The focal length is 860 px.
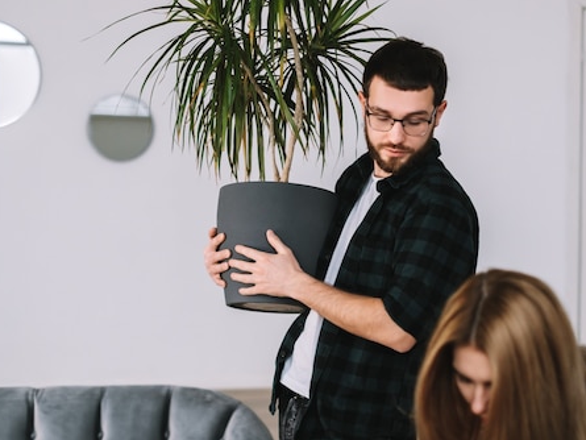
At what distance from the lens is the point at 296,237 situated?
1697 millimetres

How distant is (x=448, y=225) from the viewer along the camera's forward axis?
1.50 m

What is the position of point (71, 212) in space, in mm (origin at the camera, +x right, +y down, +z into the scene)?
(-1226, -40, 4769)

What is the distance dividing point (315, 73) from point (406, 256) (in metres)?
0.71

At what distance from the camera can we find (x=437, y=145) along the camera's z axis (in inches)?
63.9

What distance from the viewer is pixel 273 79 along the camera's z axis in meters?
1.91

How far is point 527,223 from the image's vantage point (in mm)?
4930

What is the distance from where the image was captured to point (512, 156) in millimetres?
4885

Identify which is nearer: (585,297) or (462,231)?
(462,231)

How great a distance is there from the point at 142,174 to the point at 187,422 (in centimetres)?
314

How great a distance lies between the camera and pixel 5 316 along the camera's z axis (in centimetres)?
478

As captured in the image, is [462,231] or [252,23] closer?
[462,231]

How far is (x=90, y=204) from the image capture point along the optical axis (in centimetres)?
477

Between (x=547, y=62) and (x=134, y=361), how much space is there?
114 inches

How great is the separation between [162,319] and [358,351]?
338cm

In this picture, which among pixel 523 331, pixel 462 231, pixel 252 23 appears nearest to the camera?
pixel 523 331

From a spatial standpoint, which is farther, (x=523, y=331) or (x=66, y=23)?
(x=66, y=23)

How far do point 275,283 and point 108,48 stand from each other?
3.42 m

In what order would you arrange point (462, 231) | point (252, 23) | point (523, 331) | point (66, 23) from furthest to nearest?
point (66, 23) > point (252, 23) > point (462, 231) > point (523, 331)

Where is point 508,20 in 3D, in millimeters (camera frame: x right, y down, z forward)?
(1233, -1139, 4845)

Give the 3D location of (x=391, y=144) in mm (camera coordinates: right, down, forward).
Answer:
(179, -137, 1547)

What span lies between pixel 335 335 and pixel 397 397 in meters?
0.16

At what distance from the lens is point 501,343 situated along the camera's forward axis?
1.07 metres
